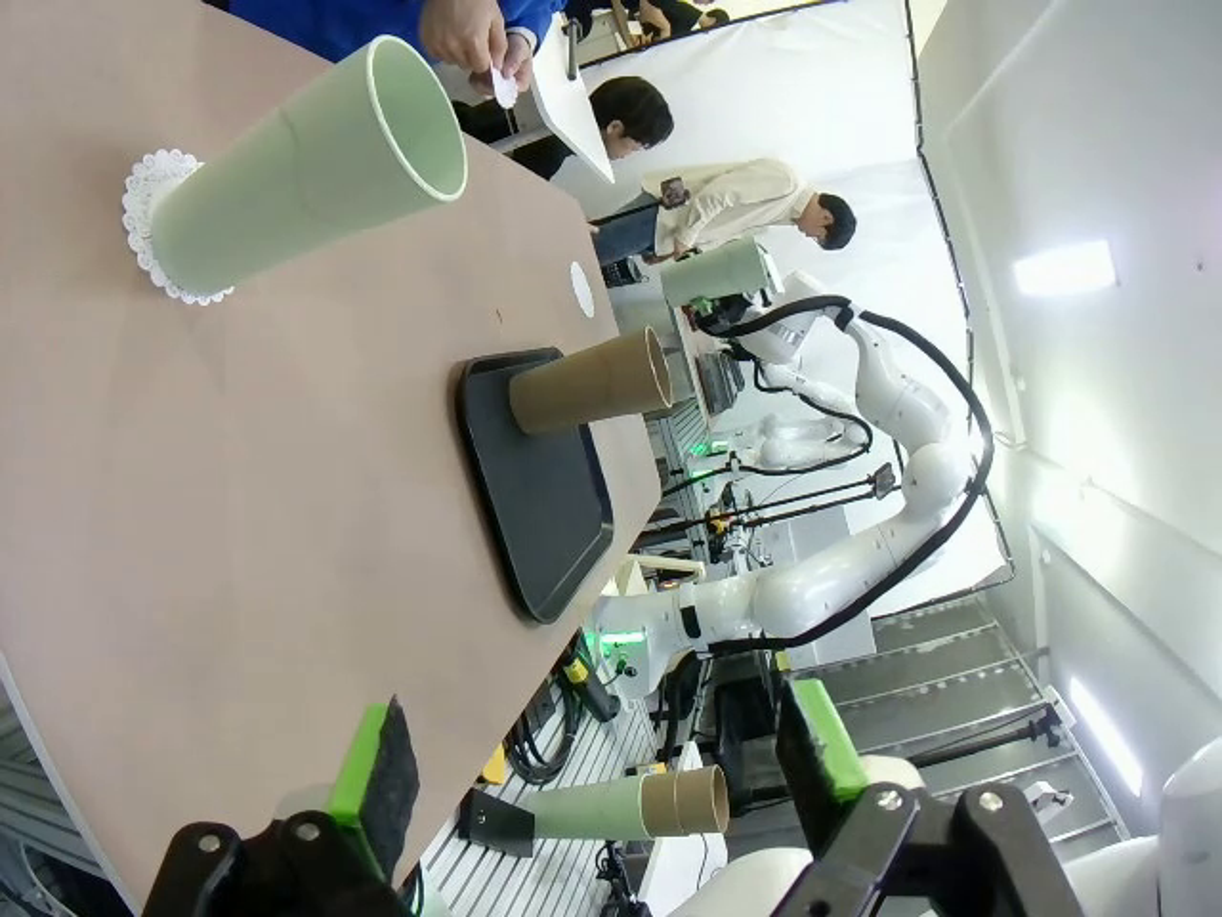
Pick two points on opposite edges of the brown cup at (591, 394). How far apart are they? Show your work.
True span ≈ 7.1 cm
Edge pixels: (577, 351), (600, 418)
Apparent span = √((600 − 577)² + (418 − 351)²) = 71 px
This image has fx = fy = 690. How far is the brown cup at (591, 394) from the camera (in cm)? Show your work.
Depth = focal length × true span ÷ apparent span = 690 × 7.1 ÷ 71 = 69.0 cm
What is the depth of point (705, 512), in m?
2.687
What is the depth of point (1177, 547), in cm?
212.3
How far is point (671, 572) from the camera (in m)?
1.990
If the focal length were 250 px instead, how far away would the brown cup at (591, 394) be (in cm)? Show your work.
Depth = focal length × true span ÷ apparent span = 250 × 7.1 ÷ 71 = 25.0 cm
